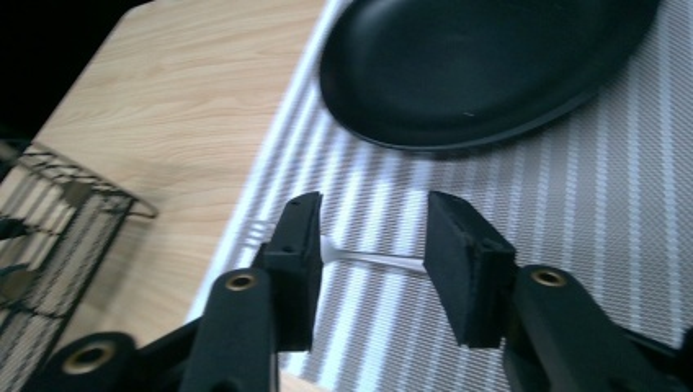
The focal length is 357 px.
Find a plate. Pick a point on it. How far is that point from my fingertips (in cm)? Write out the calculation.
Where the fingertips would meet: at (374, 216), depth: about 11.2 cm
Plate: at (481, 67), depth: about 22.8 cm
Forward = object depth - fingertip depth = 22.8 - 11.2 = 11.6 cm
Right of the fingertips: about 7.8 cm
Down from the fingertips: about -8.9 cm
Total distance = sqrt(forward^2 + right^2 + down^2) = sqrt(11.6^2 + 7.8^2 + (-8.9)^2) = 16.6 cm
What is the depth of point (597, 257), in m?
0.162
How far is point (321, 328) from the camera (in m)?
0.205
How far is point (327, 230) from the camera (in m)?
0.233
